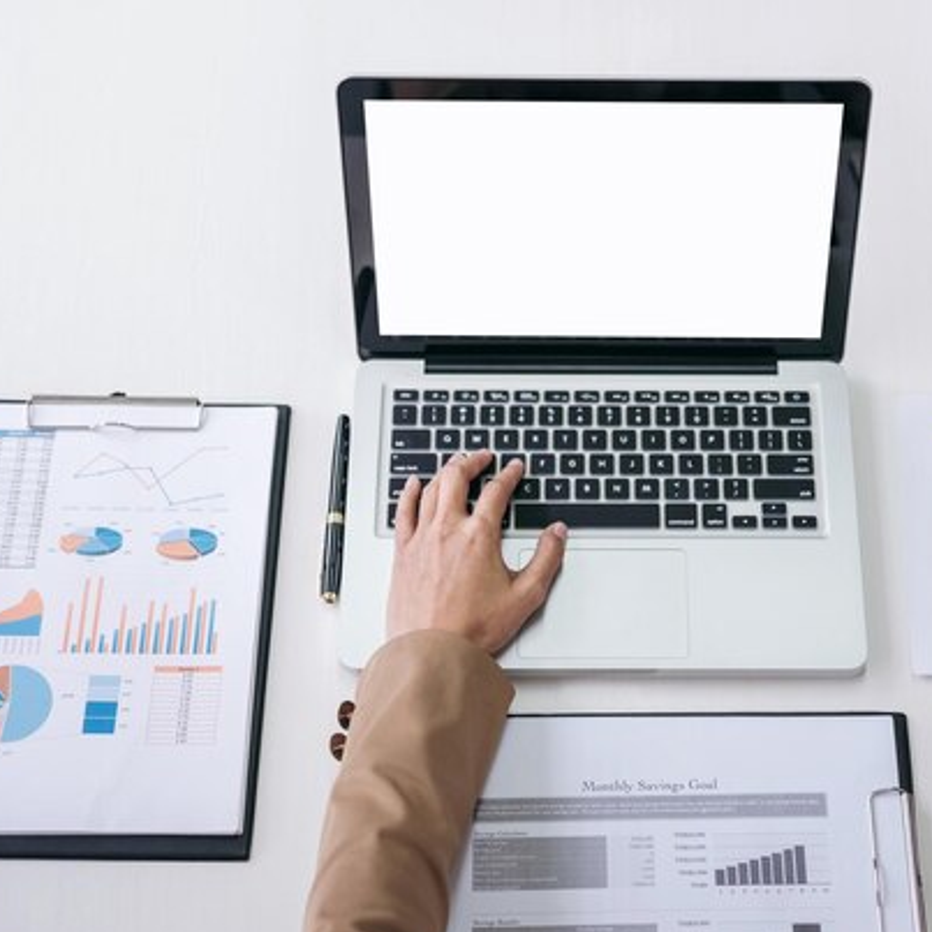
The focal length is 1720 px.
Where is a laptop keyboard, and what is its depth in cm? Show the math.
Location: (620, 454)
Opposite edges: (389, 435), (815, 472)
Size in pixels = sqrt((815 - 389)^2 + (472 - 435)^2) = 428 px
True size: about 27.7 cm
Depth = focal length * true size / size in pixels = 1720 * 27.7 / 428 = 111.3 cm
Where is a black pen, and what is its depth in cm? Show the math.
Location: (336, 514)
Opposite edges: (329, 602), (343, 417)
Size in pixels = sqrt((343 - 329)^2 + (602 - 417)^2) = 186 px
True size: about 11.7 cm
Depth = focal length * true size / size in pixels = 1720 * 11.7 / 186 = 108.2 cm
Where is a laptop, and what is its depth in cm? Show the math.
Location: (616, 357)
Opposite edges: (496, 79), (755, 671)
Size in pixels = sqrt((755 - 496)^2 + (671 - 79)^2) = 646 px
True size: about 41.3 cm
Depth = focal length * true size / size in pixels = 1720 * 41.3 / 646 = 110.0 cm
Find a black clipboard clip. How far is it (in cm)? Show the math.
Location: (114, 412)
Opposite edges: (26, 412), (202, 415)
Size in pixels = sqrt((202 - 26)^2 + (415 - 412)^2) = 176 px
True size: about 11.5 cm
Depth = focal length * true size / size in pixels = 1720 * 11.5 / 176 = 112.4 cm
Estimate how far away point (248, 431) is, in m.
1.127
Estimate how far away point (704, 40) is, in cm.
129.4
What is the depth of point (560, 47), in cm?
128.2
